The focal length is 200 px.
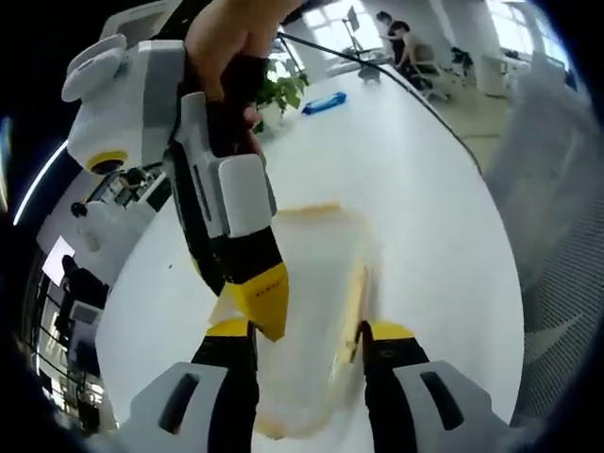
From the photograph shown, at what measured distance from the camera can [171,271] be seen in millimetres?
369

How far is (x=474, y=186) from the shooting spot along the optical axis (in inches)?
7.72

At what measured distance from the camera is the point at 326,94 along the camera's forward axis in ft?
2.903

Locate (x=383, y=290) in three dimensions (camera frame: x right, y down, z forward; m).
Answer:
(0.072, 0.061, 0.175)

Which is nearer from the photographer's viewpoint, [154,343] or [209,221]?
[209,221]

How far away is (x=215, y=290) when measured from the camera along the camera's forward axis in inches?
6.02

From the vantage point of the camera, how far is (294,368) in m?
0.155

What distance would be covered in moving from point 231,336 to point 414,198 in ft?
0.804

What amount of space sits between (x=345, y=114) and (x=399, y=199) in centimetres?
42.7

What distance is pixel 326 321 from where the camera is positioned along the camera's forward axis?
178 mm

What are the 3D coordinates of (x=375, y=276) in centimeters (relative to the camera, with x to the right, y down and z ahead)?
(6.7, 5.0, 18.9)

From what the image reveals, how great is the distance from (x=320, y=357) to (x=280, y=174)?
1.190 feet

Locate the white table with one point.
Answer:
[415, 198]

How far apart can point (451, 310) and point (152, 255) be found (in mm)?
726

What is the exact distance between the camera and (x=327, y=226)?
0.262m

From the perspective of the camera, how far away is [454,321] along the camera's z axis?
0.406 ft

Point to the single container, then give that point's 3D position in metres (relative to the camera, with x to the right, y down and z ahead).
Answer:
(307, 311), at (-0.001, 0.088, 0.193)

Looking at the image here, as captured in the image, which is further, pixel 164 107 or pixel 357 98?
pixel 357 98

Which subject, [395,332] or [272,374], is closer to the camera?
[395,332]
